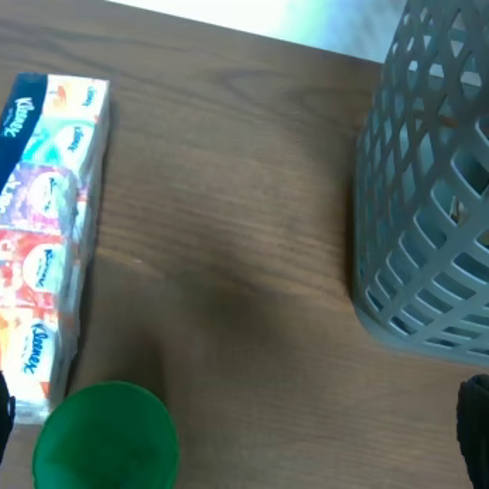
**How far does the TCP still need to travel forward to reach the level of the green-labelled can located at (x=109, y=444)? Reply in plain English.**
About 3.0 inches.

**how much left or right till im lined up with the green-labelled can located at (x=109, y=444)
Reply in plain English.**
Around 2.3 inches left.

